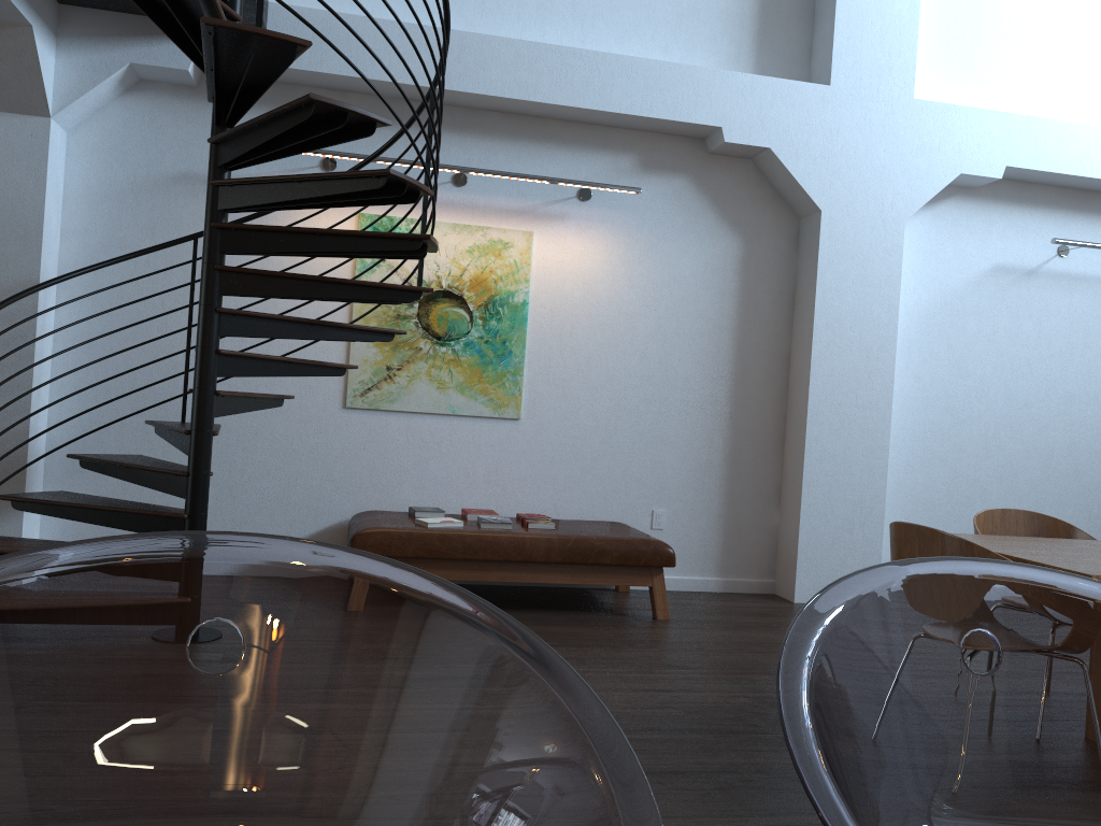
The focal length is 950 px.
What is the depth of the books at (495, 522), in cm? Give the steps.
Edge pixels: (477, 522), (512, 523)
Physical size ~ 20.0 cm
Size in the image = sqrt((512 - 477)**2 + (523 - 522)**2) = 35 px
Distance = focal length * physical size / size in the image = 950 * 20.0 / 35 = 542.9 cm
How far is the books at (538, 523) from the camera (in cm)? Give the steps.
Edge pixels: (521, 524), (556, 524)
Physical size ~ 20.3 cm
Size in the image = 556 - 521 = 35 px
Distance = focal length * physical size / size in the image = 950 * 20.3 / 35 = 551.0 cm
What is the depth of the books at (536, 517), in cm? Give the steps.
Edge pixels: (516, 517), (551, 517)
Physical size ~ 21.6 cm
Size in the image = 551 - 516 = 35 px
Distance = focal length * physical size / size in the image = 950 * 21.6 / 35 = 586.3 cm
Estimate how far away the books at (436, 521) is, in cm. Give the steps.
Edge pixels: (414, 522), (463, 521)
Physical size ~ 27.1 cm
Size in the image = sqrt((463 - 414)**2 + (522 - 521)**2) = 49 px
Distance = focal length * physical size / size in the image = 950 * 27.1 / 49 = 525.4 cm
